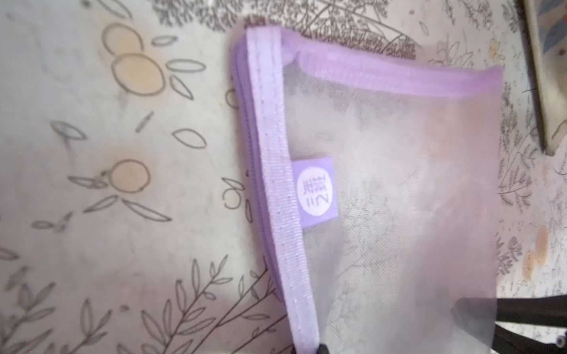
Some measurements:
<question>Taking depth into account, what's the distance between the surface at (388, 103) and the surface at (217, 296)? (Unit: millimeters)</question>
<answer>97 mm</answer>
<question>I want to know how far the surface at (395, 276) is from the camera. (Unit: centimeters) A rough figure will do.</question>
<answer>11 cm</answer>
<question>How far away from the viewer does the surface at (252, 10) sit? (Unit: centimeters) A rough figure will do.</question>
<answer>9 cm</answer>
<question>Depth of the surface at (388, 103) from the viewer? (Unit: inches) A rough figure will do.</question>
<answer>5 in</answer>
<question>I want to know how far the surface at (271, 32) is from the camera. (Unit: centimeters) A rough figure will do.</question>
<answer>8 cm</answer>
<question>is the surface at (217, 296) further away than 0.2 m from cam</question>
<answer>No</answer>
